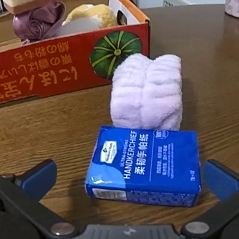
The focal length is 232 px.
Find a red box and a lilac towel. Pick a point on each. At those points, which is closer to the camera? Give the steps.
Red box: pixel (24, 87), depth ≈ 23.8 cm
Lilac towel: pixel (147, 91), depth ≈ 17.4 cm
Compare the depths: 17.4 < 23.8
Closer to the camera: lilac towel
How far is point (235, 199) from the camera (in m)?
0.075
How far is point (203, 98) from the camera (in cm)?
24.2
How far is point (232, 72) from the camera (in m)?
0.281
